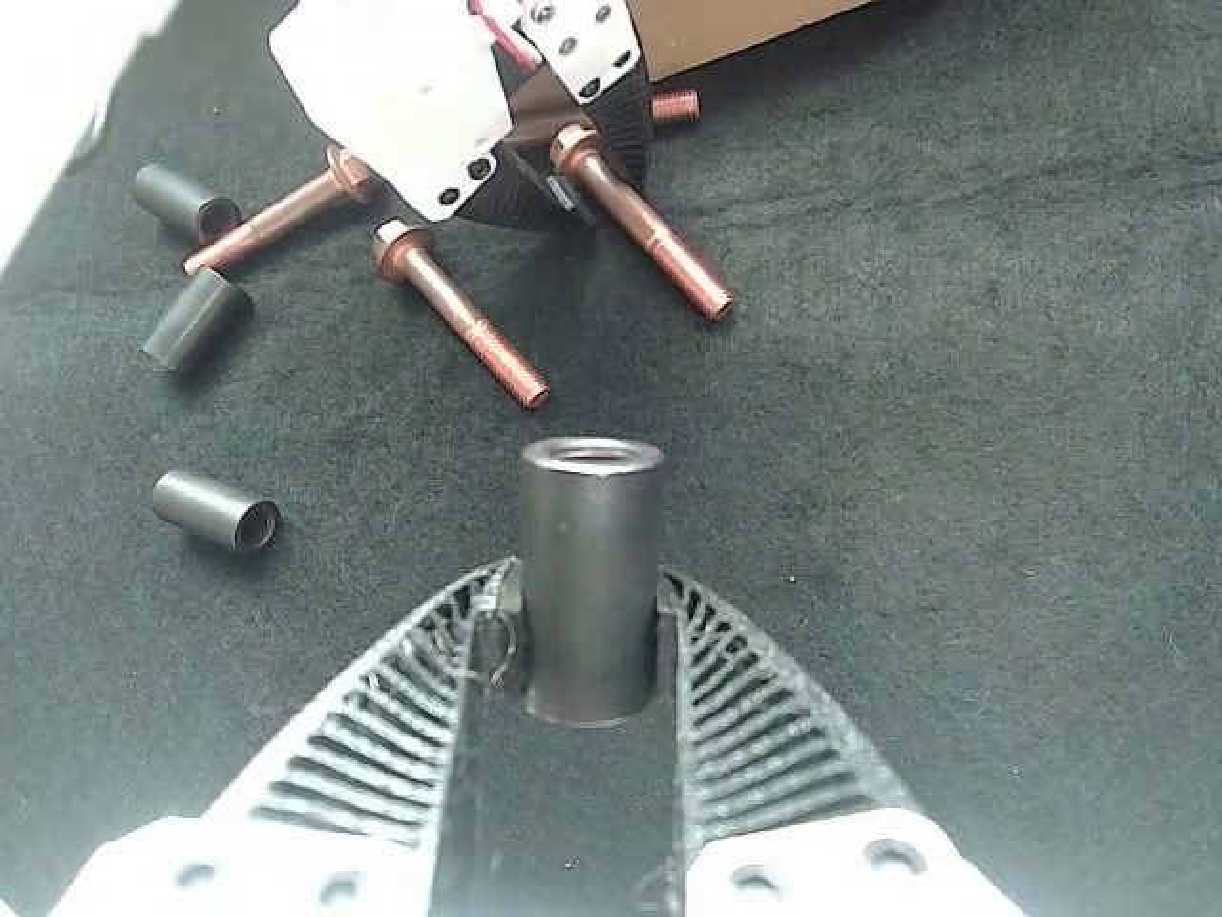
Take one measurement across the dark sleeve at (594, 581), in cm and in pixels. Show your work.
Real size ≈ 1.9 cm
Edges: (522, 581), (657, 581)
Apparent size = 657 - 522 = 135 px
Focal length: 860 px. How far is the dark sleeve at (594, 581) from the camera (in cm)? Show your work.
Depth = focal length × real size / apparent size = 860 × 1.9 / 135 = 12.1 cm
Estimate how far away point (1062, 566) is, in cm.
21.0
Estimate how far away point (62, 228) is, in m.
0.333
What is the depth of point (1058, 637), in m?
0.206
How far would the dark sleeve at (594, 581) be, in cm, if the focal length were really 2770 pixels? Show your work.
Depth = focal length × real size / apparent size = 2770 × 1.9 / 135 = 39.0 cm
